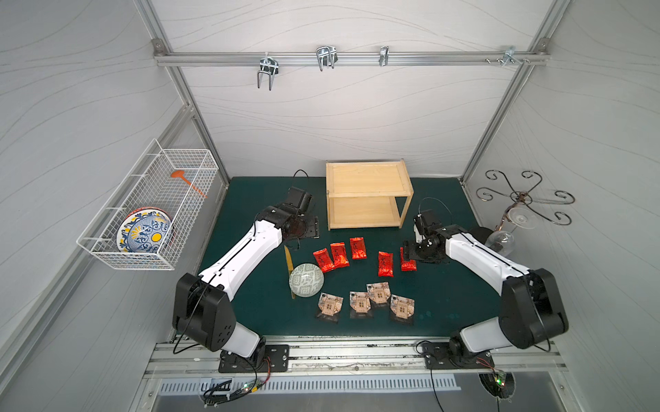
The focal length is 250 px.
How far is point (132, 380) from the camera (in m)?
0.70
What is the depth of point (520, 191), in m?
0.73
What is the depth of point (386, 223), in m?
1.04
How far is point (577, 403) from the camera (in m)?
0.70
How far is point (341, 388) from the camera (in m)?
0.70
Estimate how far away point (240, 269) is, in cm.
47.4
